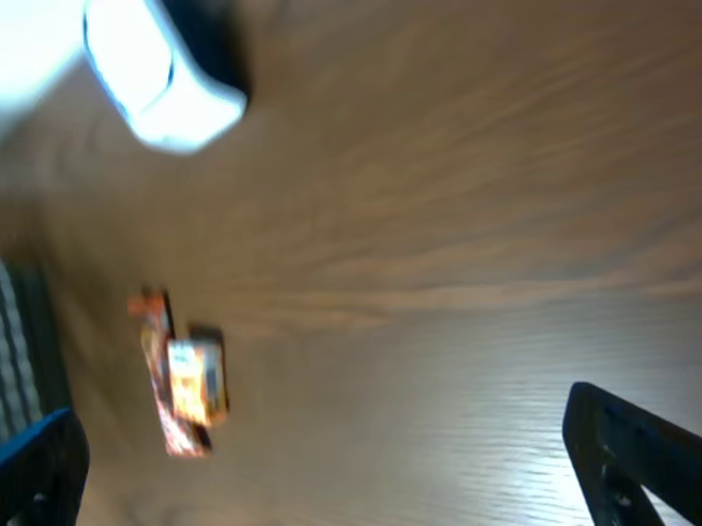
> Which of pixel [60, 237] and pixel [146, 218] is the camera farther from? Return JSON.
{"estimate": "pixel [60, 237]"}
> Is pixel [261, 484] farther from the camera than pixel [536, 222]? Return JSON.
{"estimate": true}
> Please tell me the depth of pixel [530, 474] as seen from the camera. Use centimetres. Return JSON.
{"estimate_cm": 31}
> Tell me how far it is between pixel [536, 222] and pixel [530, 474]. Use centimetres. Return JSON.
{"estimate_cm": 16}
> camera to pixel [274, 317] distance pls
Use centimetres. Return JSON.
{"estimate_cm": 41}
> What's the depth to pixel [46, 65]? Use centimetres. Return JSON.
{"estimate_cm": 53}
